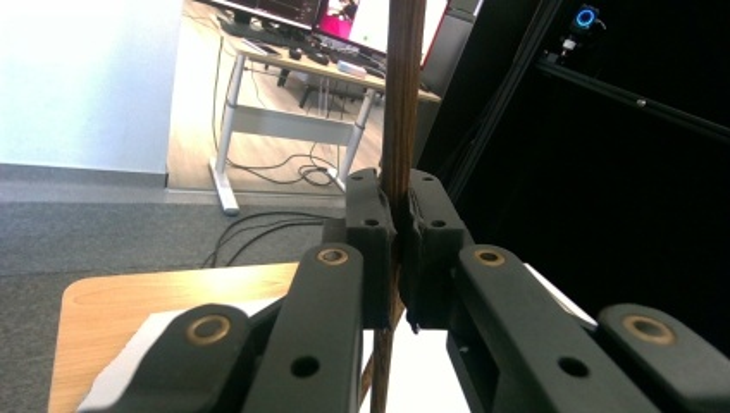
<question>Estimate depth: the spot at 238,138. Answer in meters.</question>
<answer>2.45 metres.</answer>
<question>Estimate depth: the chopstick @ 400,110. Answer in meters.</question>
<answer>0.09 metres.</answer>
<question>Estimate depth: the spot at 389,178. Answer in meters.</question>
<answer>0.10 metres.</answer>
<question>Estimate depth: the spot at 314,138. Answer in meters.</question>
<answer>2.14 metres.</answer>
